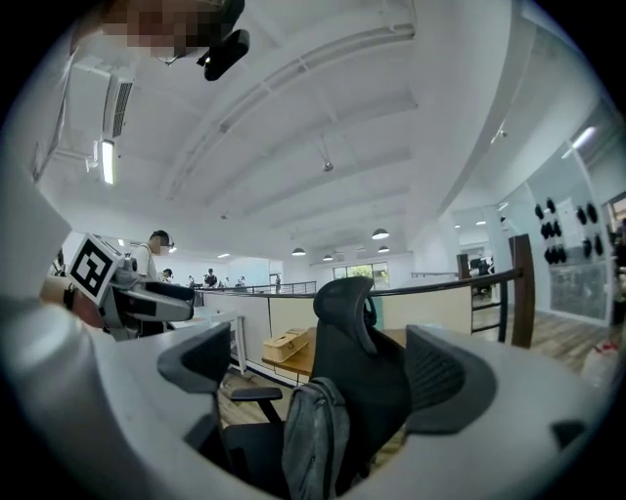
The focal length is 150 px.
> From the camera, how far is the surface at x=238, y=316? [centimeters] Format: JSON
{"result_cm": 163.5}
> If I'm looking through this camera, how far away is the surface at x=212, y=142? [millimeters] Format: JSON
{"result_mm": 1788}
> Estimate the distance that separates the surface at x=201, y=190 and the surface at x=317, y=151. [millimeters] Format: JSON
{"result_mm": 3306}
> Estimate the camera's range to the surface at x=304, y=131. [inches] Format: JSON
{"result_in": 87.5}
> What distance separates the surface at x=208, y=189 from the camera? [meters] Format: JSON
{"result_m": 3.400}
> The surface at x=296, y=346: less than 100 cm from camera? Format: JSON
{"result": true}
